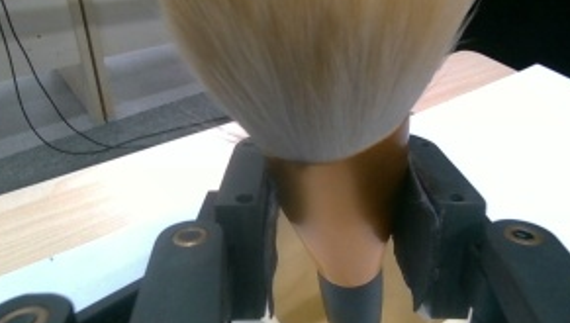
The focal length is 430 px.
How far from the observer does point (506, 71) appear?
0.568m

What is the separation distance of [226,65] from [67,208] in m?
0.313

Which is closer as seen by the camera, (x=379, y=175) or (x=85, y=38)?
(x=379, y=175)

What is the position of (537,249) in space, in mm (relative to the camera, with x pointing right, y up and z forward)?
(38, -13, 63)

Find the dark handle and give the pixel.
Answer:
(357,322)

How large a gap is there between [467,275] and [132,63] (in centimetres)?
157.1

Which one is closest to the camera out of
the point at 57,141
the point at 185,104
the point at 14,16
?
the point at 14,16

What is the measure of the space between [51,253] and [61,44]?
1.120 metres

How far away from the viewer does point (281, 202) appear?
91 mm

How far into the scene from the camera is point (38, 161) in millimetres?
1292

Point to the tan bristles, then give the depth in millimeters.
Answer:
(318,24), 54 millimeters

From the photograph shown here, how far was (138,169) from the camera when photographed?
14.47 inches

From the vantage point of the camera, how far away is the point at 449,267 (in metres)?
0.076

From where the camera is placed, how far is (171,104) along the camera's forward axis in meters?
1.601

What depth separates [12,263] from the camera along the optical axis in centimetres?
28.8

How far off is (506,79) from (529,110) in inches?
2.83

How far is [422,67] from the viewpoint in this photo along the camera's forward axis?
0.207ft

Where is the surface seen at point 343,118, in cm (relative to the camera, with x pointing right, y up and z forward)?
(0.9, 0.7, 6.5)

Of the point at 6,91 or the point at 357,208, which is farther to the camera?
the point at 6,91
